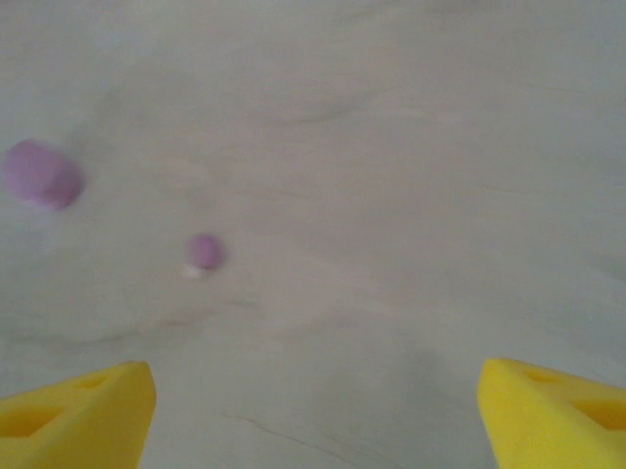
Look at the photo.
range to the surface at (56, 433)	6.1 centimetres
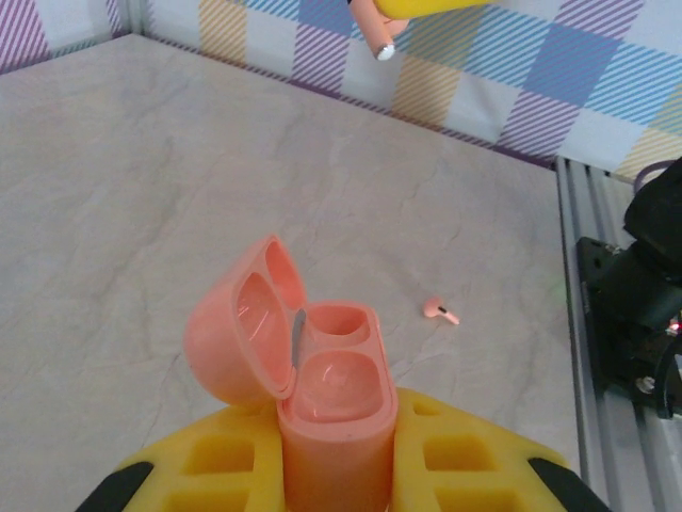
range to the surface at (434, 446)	6.7 centimetres
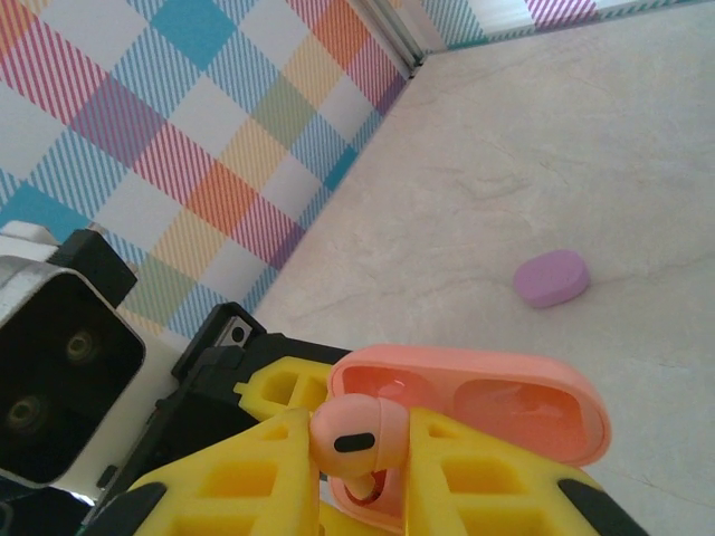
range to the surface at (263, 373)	13.3 centimetres
